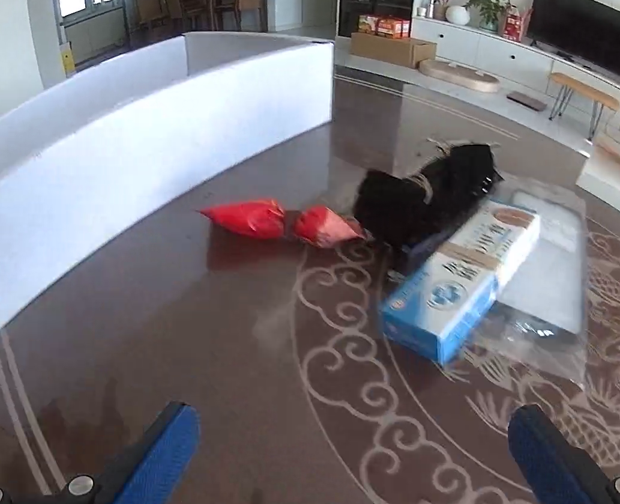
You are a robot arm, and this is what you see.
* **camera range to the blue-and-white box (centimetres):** 18
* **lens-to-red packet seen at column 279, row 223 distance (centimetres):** 25
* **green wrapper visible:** 0.
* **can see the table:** 1.
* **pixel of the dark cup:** Dark cup not found.
